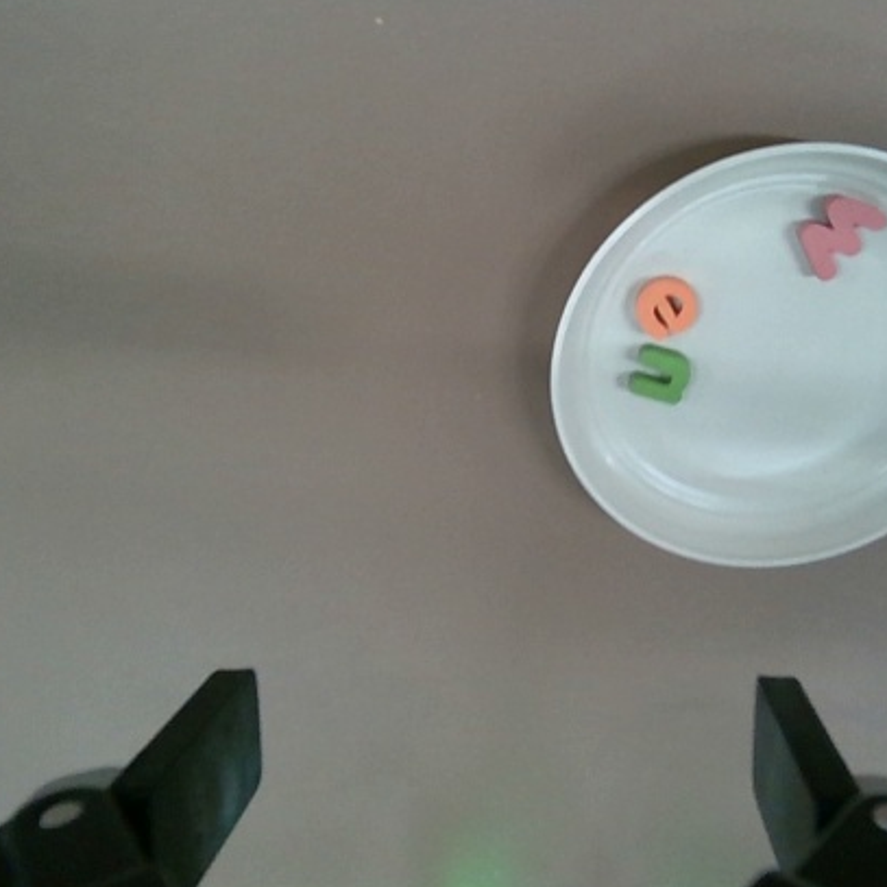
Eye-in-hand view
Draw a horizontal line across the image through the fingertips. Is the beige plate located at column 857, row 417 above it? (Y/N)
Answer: Y
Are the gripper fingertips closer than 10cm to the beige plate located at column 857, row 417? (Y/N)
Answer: N
